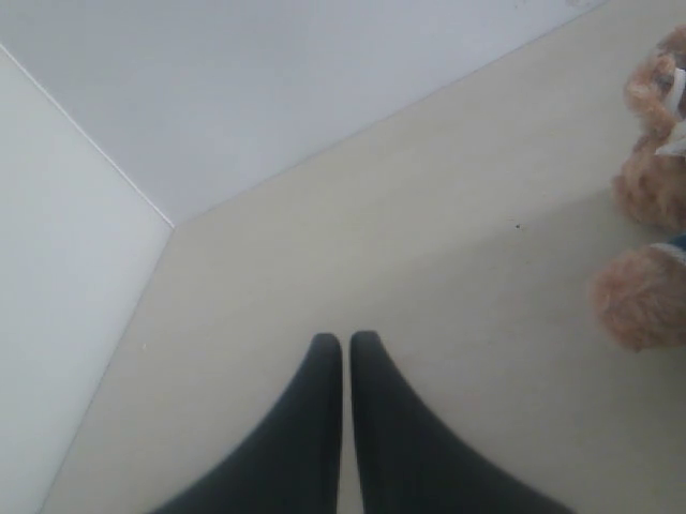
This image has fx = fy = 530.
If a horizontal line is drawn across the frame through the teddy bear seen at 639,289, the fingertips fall below it.
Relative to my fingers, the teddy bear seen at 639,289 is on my right.
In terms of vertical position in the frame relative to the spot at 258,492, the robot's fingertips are further up.
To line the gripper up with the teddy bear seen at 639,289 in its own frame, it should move 129 millimeters to the right and 33 millimeters down.
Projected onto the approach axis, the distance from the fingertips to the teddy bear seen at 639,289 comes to 109 millimeters.
